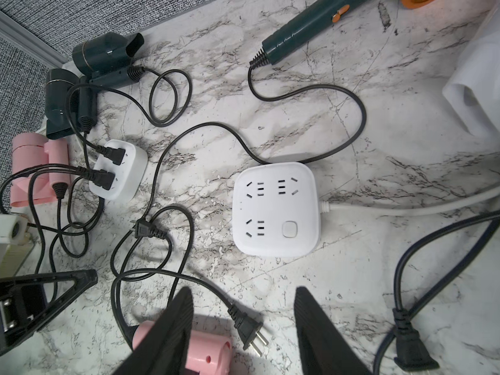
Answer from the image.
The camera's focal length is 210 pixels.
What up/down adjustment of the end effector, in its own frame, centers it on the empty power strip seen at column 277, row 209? Shift 4.3 centimeters down.
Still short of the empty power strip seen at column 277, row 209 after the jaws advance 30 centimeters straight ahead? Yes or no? No
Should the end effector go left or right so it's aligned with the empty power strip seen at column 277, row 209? Confirmed: right.
